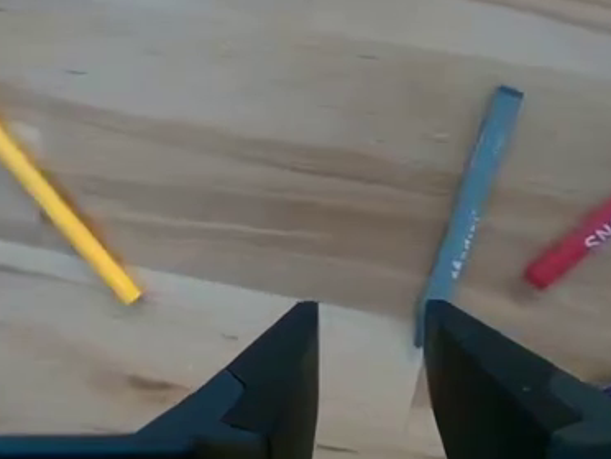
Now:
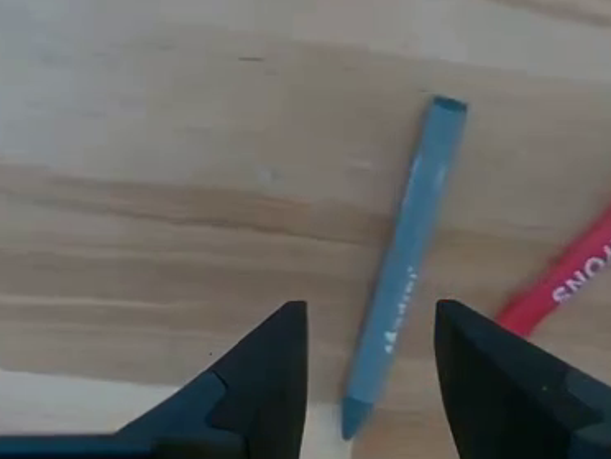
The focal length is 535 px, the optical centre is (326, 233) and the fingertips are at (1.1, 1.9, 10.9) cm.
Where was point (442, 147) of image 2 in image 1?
[502, 125]
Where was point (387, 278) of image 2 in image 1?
[456, 221]
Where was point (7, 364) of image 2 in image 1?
[178, 270]
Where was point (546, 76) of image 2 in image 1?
[585, 74]
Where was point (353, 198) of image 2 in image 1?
[434, 160]
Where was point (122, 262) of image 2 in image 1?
[263, 199]
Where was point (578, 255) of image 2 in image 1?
[607, 212]
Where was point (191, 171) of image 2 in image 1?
[317, 135]
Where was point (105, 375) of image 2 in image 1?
[246, 285]
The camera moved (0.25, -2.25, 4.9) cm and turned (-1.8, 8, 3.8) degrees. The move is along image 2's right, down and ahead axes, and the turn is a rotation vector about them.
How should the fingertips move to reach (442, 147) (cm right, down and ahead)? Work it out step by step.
Same point in image 1: (502, 125)
Lens distortion: small
Corrected for the turn = (502, 125) rotated by (1.8, -8, -3.8) degrees = (416, 103)
Shift in y = 103 - 147 = -44 px
Pixels from centre = 103 - 233 = -130 px
Depth = (focal length * move down - pixels from centre * move ahead) / shift = (535 * (-2.25) - (-130) * 4.9) / (-44) = (-1203.75 - (-637)) / (-44) = -566.75 / (-44) = 12.9 cm
Right of the camera = (x - centre x) * depth / focal length = (442 - 326) * 12.9 / 535 = 2.8 cm
Down from the camera = (y - centre y) * depth / focal length = (147 - 233) * 12.9 / 535 = -2.1 cm
From the fingertips = (right, down, depth) - fingertips = (2.8, -2.1, 12.9) - (1.1, 1.9, 10.9) = (1.7, -4.0, 2.0) cm
Between the fingers? no
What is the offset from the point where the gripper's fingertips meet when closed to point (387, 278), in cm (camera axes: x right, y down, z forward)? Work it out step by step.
Same point in image 1: (456, 221)
Lens distortion: small
Corrected for the turn = (456, 221) rotated by (1.8, -8, -3.8) degrees = (378, 199)
Shift in y = 199 - 278 = -79 px
Pixels from centre = 199 - 233 = -34 px
Depth = (focal length * move down - pixels from centre * move ahead) / shift = (535 * (-2.25) - (-34) * 4.9) / (-79) = (-1203.75 - (-166.6)) / (-79) = -1037.15 / (-79) = 13.1 cm
Right of the camera = (x - centre x) * depth / focal length = (387 - 326) * 13.1 / 535 = 1.5 cm
Down from the camera = (y - centre y) * depth / focal length = (278 - 233) * 13.1 / 535 = 1.1 cm
From the fingertips = (right, down, depth) - fingertips = (1.5, 1.1, 13.1) - (1.1, 1.9, 10.9) = (0.4, -0.8, 2.2) cm
Between the fingers? no
